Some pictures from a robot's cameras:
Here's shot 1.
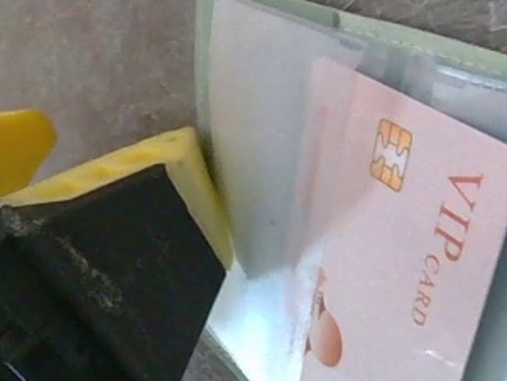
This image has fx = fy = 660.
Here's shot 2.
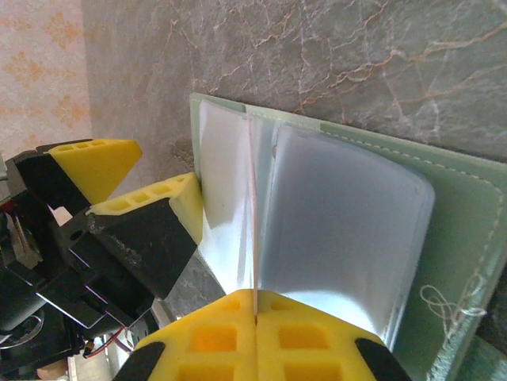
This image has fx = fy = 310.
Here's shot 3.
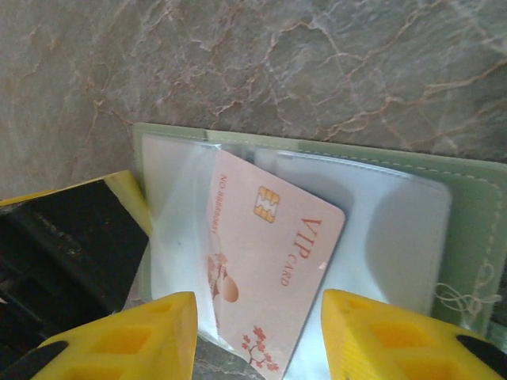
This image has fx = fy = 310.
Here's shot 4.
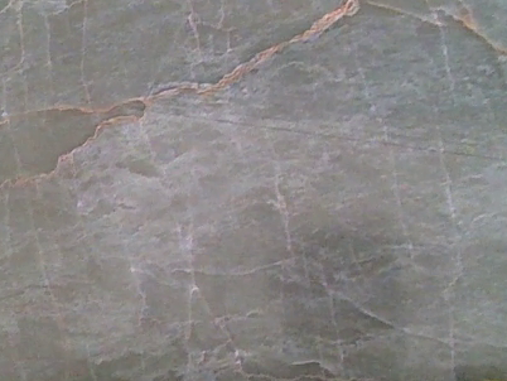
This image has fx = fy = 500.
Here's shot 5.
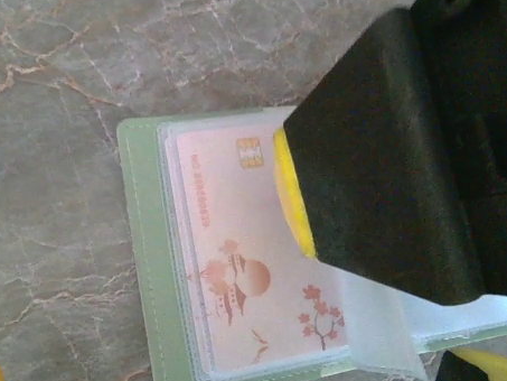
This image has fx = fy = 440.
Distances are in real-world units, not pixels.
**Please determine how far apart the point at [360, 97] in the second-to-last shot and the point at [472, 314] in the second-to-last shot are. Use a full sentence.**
Measured point to point, the point at [360, 97] in the second-to-last shot and the point at [472, 314] in the second-to-last shot are 50 mm apart.

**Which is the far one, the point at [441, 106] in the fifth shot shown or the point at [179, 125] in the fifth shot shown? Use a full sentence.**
As for the point at [441, 106] in the fifth shot shown and the point at [179, 125] in the fifth shot shown, the farther away is the point at [179, 125] in the fifth shot shown.

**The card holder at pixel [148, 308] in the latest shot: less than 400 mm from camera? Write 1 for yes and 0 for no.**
1

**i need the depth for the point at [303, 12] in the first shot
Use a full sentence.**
Relative to the camera, the point at [303, 12] in the first shot sits at a depth of 154 mm.

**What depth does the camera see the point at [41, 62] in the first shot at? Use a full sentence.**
The point at [41, 62] in the first shot sits 331 mm from the camera.

